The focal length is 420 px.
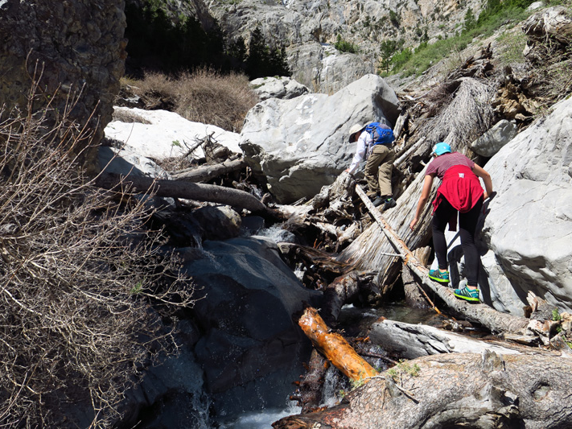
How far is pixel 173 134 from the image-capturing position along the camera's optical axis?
11.0 m

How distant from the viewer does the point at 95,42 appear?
5.19 meters

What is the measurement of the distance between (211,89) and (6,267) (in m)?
12.1

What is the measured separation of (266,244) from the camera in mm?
6526

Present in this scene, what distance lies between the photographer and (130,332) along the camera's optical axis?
378 centimetres

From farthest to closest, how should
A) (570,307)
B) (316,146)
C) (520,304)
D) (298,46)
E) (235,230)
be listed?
(298,46)
(316,146)
(235,230)
(520,304)
(570,307)

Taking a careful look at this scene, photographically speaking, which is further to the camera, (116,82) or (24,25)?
(116,82)

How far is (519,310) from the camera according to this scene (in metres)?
4.31

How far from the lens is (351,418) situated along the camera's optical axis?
308 cm

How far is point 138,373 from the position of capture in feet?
12.6

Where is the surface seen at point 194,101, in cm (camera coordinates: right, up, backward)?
(-297, 366, -1373)

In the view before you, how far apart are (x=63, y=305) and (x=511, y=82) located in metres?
6.63

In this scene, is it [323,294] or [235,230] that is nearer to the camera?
[323,294]

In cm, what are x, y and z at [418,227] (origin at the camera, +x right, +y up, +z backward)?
(198, -19, -618)

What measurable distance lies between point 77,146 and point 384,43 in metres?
35.6

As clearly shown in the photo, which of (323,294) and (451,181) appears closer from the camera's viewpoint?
(451,181)

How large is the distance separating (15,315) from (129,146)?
22.8 ft

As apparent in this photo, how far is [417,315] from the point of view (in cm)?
551

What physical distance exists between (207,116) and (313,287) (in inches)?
342

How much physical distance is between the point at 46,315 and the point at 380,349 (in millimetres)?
3340

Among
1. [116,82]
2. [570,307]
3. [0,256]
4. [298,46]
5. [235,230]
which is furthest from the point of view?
[298,46]

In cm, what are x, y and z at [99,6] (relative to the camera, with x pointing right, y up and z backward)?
(-224, 251, -512)

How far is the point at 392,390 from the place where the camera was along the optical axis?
10.1 ft
